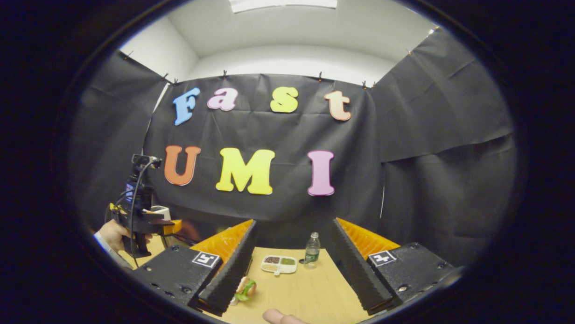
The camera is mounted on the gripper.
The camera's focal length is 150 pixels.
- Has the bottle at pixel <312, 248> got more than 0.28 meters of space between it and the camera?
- yes
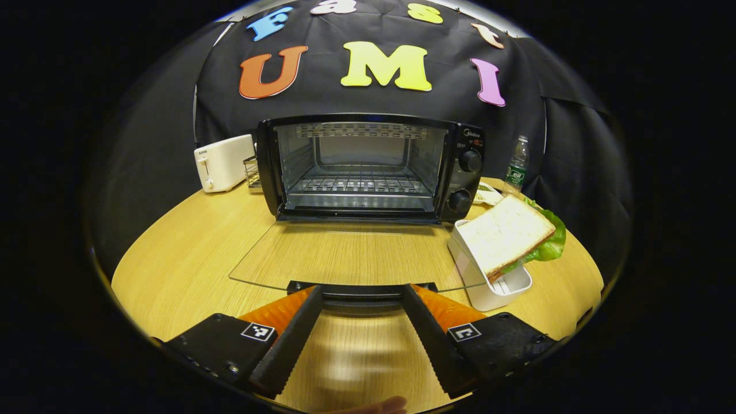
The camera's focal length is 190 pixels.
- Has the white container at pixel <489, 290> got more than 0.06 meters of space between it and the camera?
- yes
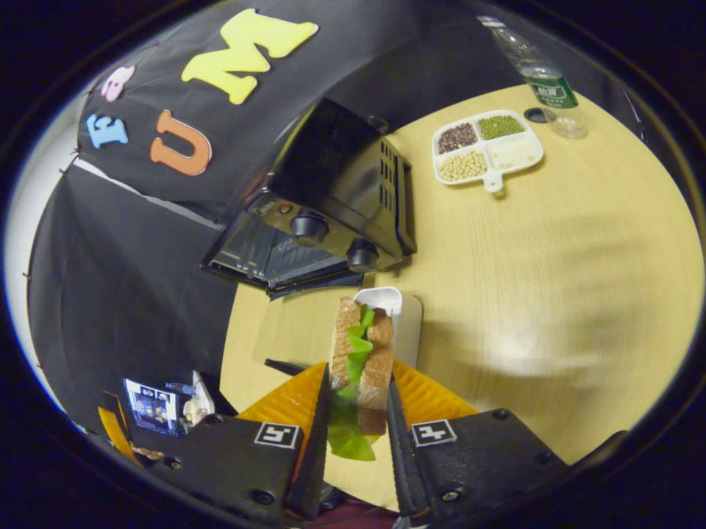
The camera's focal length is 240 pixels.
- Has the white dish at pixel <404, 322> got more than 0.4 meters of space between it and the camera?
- no
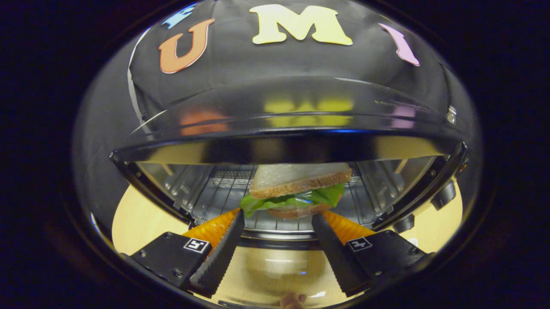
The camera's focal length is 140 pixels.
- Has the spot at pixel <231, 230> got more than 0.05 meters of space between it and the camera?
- yes
